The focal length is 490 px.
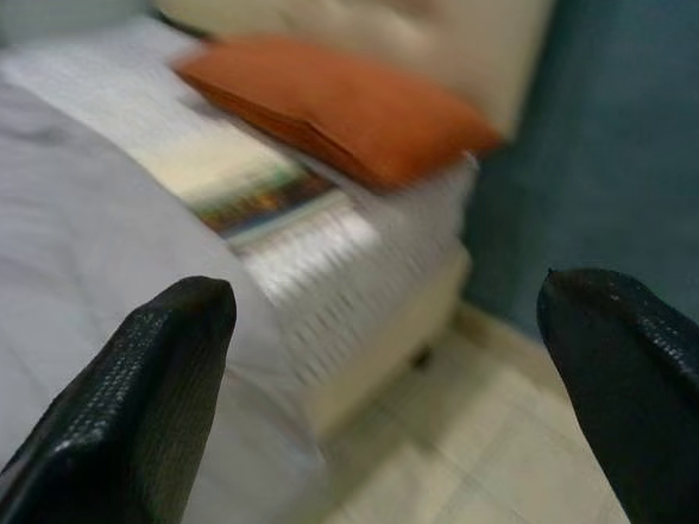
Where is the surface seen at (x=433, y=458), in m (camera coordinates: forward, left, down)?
(0.878, -0.153, 0.357)

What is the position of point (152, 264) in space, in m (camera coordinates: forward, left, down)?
(0.538, 0.218, 0.002)

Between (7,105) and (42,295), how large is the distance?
19.10 inches

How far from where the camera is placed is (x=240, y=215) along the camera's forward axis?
2.012 ft

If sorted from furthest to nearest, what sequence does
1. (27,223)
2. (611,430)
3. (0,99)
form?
(0,99) → (27,223) → (611,430)

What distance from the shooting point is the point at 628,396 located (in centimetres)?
7.3

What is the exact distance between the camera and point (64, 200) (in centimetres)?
56.2

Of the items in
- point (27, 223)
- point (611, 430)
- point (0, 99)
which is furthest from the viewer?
point (0, 99)

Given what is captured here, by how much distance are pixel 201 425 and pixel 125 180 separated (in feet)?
2.035

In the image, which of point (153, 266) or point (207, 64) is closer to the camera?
point (153, 266)

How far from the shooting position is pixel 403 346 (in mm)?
875

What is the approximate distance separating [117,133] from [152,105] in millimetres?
107

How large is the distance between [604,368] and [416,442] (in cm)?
88.0

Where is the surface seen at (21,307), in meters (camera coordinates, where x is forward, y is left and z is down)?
(0.430, 0.291, 0.040)

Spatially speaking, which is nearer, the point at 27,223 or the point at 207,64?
the point at 27,223

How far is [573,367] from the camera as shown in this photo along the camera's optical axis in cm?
9.0

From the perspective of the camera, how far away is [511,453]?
35.10 inches

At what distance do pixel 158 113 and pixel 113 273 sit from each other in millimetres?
417

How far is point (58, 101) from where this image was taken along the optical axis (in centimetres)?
84.2

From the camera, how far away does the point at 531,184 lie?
848 millimetres

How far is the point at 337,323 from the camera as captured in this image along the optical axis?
638 mm
